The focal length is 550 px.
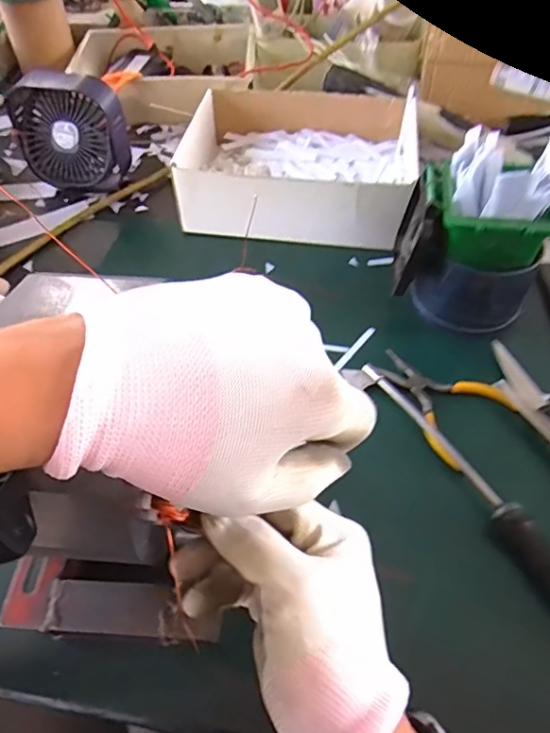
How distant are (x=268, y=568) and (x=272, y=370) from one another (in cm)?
10.3

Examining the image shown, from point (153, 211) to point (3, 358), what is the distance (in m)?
0.489

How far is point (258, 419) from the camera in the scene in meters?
0.195

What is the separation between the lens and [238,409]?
0.634 feet

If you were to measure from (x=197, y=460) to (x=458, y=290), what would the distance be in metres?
0.350

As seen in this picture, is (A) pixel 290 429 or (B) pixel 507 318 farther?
(B) pixel 507 318

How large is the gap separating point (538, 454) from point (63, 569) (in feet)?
1.142

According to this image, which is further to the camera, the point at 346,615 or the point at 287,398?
the point at 346,615

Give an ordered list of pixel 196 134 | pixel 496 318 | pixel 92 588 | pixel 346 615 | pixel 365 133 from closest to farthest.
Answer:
pixel 346 615, pixel 92 588, pixel 496 318, pixel 196 134, pixel 365 133

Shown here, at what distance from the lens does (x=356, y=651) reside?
0.785 ft

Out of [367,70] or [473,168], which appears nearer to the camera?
[473,168]

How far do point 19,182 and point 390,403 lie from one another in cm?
52.1

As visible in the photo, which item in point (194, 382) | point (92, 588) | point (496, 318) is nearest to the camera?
point (194, 382)

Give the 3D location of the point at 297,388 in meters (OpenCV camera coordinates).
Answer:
(0.008, 0.008, 0.195)

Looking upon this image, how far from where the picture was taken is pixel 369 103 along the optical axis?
2.080 ft

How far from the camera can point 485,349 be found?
19.23 inches

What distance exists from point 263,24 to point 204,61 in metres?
0.118

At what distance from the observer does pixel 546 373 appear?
47.2cm

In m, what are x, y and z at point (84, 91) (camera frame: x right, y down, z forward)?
(-0.201, -0.291, 0.579)

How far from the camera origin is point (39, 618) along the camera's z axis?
1.091ft

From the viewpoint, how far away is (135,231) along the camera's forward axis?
624mm

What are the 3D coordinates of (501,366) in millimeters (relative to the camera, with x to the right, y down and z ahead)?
(193, 0, 467)

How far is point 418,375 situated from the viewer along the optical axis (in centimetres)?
46.2
